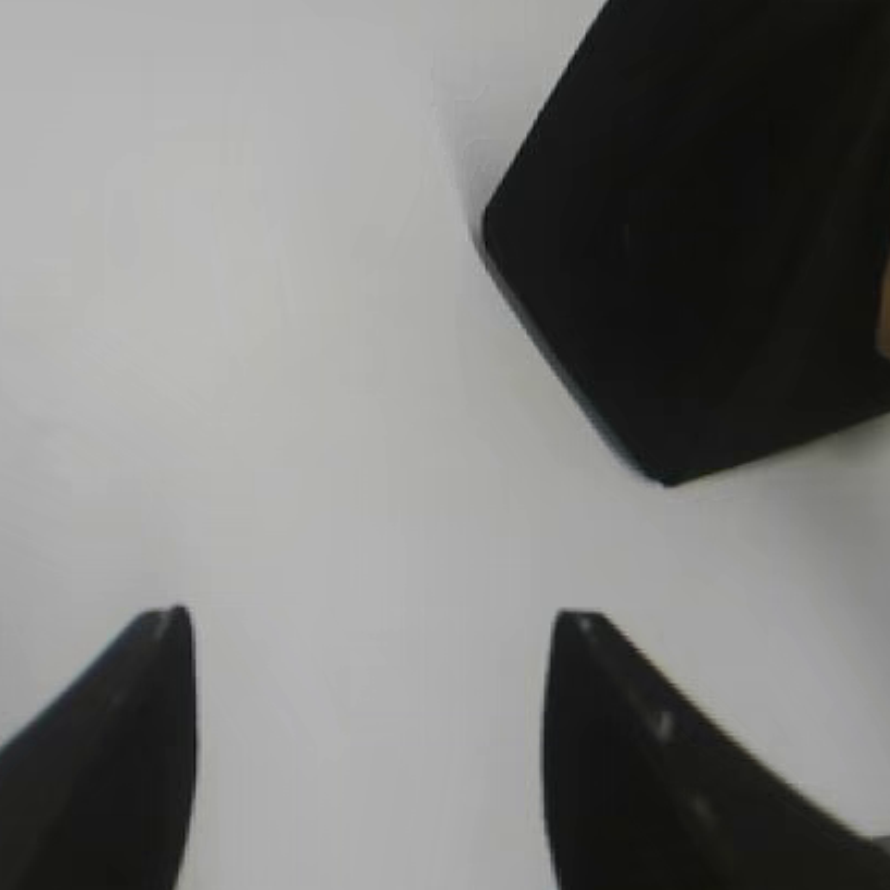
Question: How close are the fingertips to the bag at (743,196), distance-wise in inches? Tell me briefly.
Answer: 10.8 inches.

